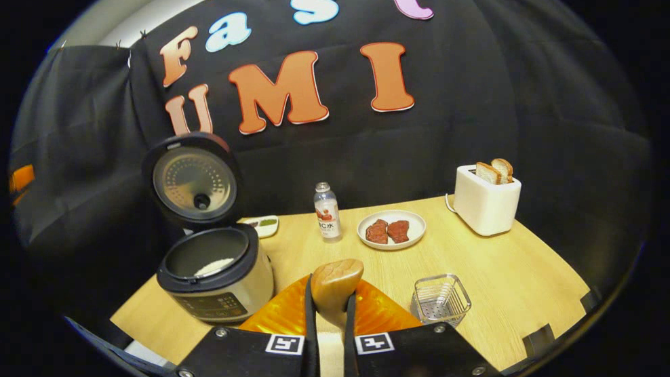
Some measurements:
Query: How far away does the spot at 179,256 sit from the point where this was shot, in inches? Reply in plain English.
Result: In this image, the depth of the spot at 179,256 is roughly 14.0 inches.
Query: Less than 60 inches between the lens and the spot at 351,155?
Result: Yes.
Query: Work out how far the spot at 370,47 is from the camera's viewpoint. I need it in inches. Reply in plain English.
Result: The distance between the lens and the spot at 370,47 is 23.5 inches.
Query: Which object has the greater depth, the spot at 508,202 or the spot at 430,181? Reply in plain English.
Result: For the spot at 508,202 versus the spot at 430,181, the deeper object is the spot at 430,181.
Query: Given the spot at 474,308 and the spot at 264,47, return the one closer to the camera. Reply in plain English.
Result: When the spot at 474,308 and the spot at 264,47 are compared by distance to the camera, the closer is the spot at 474,308.
